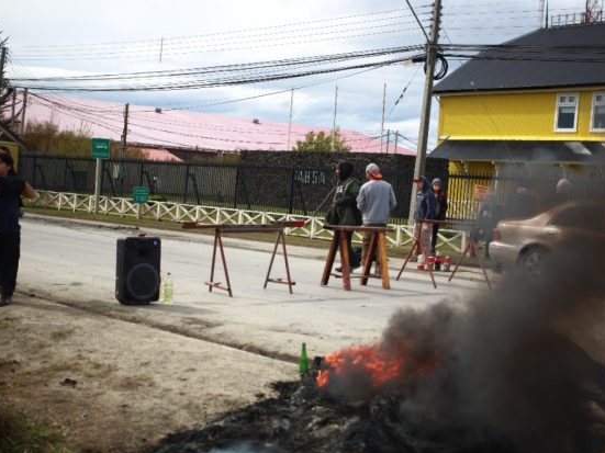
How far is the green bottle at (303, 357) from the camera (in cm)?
641.8
